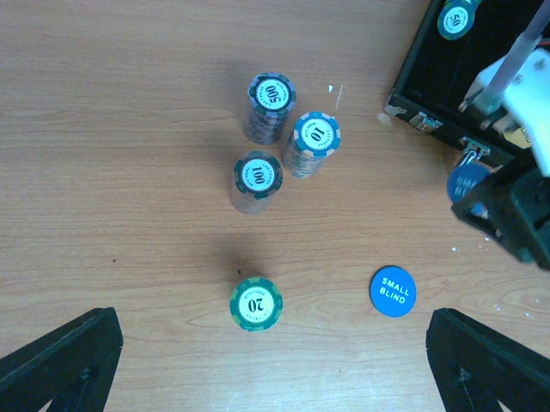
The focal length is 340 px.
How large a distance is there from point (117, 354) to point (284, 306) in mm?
237

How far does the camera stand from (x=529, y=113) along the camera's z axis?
0.643ft

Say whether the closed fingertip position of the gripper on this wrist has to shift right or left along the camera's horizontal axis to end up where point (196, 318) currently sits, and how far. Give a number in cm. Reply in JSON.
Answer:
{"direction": "left", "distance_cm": 7.0}

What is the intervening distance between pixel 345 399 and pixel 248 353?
0.333 feet

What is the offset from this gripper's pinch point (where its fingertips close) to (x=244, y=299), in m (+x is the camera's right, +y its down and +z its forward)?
(-0.021, 0.034, 0.153)

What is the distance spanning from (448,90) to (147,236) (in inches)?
13.52

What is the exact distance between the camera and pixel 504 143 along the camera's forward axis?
0.34 metres

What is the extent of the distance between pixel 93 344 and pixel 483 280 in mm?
379

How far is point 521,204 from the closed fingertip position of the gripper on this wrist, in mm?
190

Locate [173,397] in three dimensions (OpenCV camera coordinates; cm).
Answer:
(-8.7, 16.8, 29.4)

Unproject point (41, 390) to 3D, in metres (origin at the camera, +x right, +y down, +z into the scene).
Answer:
(-0.045, 0.036, 0.065)

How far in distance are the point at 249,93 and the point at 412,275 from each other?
0.24m

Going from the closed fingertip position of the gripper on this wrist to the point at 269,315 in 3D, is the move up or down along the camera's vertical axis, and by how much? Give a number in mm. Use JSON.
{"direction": "down", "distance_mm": 45}

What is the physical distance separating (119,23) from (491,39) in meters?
0.41

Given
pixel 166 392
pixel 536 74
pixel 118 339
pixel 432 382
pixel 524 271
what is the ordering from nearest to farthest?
pixel 118 339
pixel 536 74
pixel 166 392
pixel 432 382
pixel 524 271

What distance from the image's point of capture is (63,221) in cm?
30.5

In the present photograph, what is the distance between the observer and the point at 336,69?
1.204 ft

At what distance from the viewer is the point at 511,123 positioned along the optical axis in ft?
0.70

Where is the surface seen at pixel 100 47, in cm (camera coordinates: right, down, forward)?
(-17.3, -16.2, 33.7)

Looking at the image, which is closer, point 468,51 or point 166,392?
point 166,392

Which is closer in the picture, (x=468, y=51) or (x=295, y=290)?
(x=295, y=290)

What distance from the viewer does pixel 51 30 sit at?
0.33 m

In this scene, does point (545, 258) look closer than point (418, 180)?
Yes

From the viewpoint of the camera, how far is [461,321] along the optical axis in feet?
0.26

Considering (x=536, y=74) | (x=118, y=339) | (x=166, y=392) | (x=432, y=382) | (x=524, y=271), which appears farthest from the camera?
(x=524, y=271)

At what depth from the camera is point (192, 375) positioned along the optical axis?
0.30 metres

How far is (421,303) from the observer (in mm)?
336
